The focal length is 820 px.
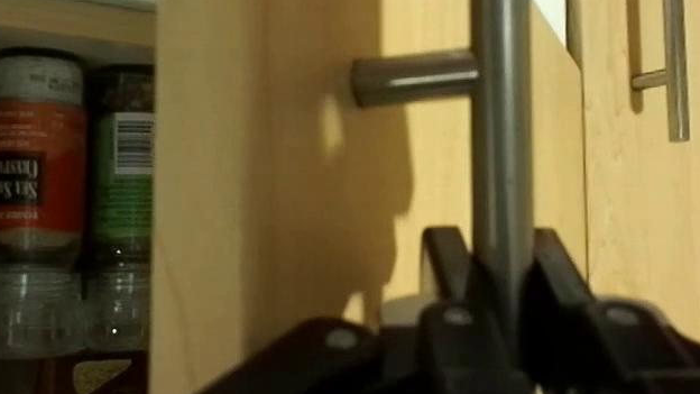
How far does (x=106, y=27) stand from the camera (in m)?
0.361

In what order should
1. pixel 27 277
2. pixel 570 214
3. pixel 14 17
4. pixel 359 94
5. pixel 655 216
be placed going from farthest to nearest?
1. pixel 655 216
2. pixel 570 214
3. pixel 27 277
4. pixel 14 17
5. pixel 359 94

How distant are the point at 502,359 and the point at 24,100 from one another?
0.995 ft

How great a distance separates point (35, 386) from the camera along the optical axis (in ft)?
1.509

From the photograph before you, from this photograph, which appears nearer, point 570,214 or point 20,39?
point 20,39

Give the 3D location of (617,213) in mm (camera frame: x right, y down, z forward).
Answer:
(158, 10, 487)

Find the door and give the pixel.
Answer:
[311, 133]

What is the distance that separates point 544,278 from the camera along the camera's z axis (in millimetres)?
146

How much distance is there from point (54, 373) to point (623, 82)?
14.51 inches

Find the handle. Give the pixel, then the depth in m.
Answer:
[499,21], 0.162 m

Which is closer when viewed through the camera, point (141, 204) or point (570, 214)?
point (141, 204)

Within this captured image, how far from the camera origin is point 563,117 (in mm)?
480

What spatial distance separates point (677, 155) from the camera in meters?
0.519

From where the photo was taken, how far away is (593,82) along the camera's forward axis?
0.487 meters

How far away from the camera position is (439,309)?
5.13 inches

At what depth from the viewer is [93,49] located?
372mm

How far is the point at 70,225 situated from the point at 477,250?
0.856ft

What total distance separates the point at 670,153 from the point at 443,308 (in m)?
0.430

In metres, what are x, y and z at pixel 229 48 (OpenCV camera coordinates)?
(-0.022, -0.026, 0.147)
